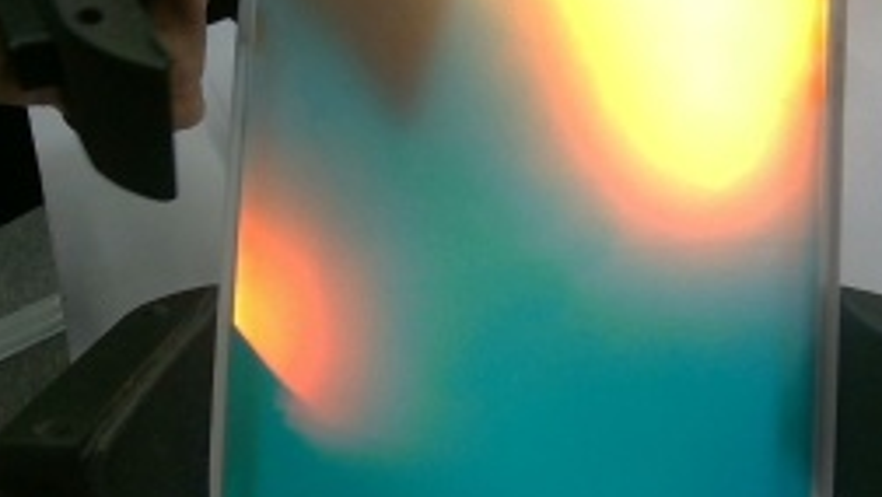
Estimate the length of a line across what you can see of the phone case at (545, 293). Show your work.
Actual span: about 6.4 cm
Edge pixels: (226, 290), (835, 297)
Apparent span = sqrt((835 - 226)^2 + (297 - 290)^2) = 609 px
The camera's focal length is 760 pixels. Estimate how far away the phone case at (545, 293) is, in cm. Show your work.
Depth = focal length * actual span / apparent span = 760 * 6.4 / 609 = 8.0 cm
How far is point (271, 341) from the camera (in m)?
0.08
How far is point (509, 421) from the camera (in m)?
0.08
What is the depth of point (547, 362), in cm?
8.0
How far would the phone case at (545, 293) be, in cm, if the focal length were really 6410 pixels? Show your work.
Depth = focal length * actual span / apparent span = 6410 * 6.4 / 609 = 67.4 cm
